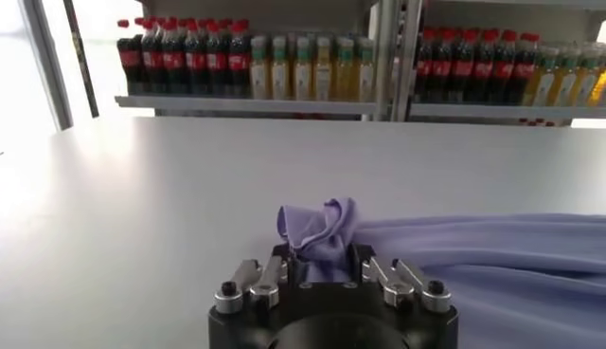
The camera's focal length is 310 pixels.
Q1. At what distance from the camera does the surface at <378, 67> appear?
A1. about 90.0 cm

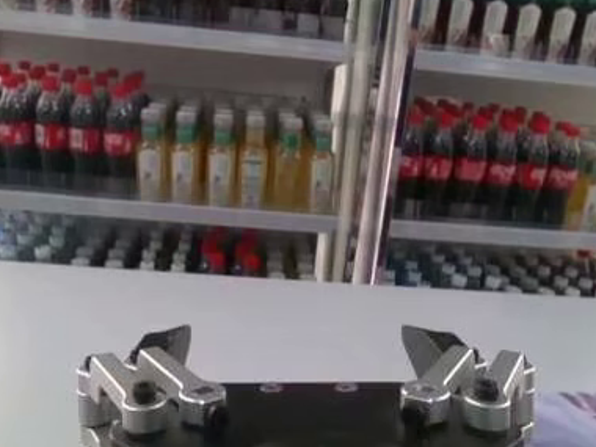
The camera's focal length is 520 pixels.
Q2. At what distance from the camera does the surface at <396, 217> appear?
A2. about 114.0 cm

